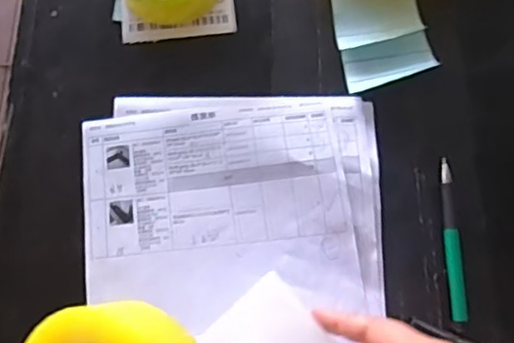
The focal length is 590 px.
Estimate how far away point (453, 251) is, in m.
0.45
